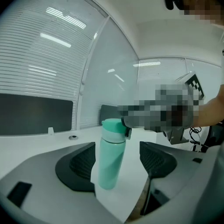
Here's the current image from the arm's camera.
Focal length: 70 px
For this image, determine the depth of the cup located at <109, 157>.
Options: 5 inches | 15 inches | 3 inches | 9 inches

5 inches

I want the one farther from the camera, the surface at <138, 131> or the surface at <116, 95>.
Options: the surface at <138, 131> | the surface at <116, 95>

the surface at <116, 95>

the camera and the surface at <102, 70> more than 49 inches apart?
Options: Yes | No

No

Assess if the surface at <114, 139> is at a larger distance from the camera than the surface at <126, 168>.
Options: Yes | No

No

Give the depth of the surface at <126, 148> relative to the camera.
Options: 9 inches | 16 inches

16 inches

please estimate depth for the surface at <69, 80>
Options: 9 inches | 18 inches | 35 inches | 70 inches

18 inches

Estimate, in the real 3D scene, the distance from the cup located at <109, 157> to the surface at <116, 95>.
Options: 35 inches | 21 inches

35 inches

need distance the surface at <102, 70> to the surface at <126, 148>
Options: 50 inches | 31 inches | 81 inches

31 inches

